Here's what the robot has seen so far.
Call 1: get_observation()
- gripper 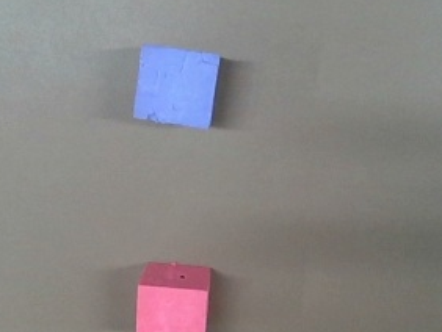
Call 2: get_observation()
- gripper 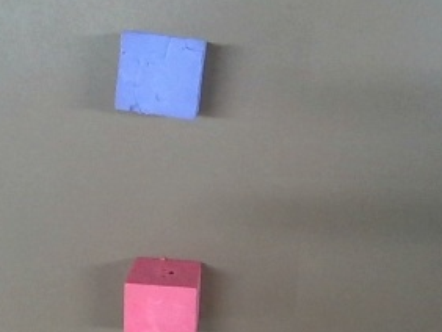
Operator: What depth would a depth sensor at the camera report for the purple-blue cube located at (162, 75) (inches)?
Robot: 17.7 inches.
